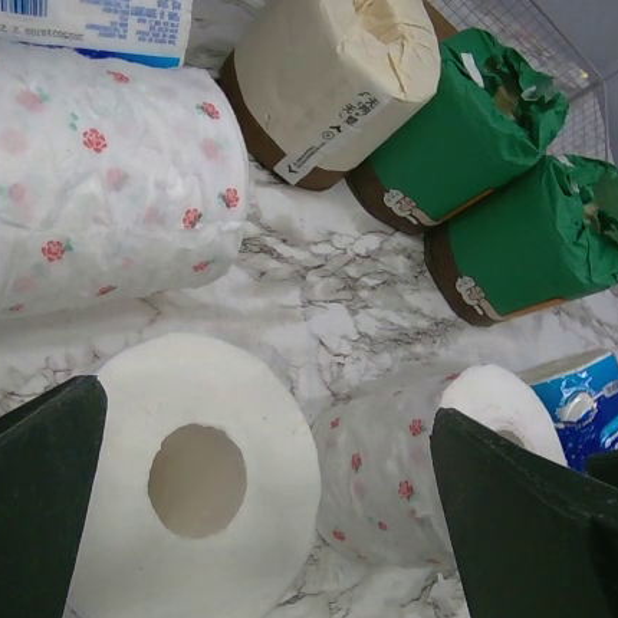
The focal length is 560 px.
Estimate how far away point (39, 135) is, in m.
0.205
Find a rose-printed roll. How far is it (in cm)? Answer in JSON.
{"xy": [89, 178], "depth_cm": 21.8}
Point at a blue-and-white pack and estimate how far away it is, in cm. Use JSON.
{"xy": [144, 32], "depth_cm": 27.5}
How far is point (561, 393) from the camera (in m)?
0.402
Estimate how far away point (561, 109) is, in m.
0.398
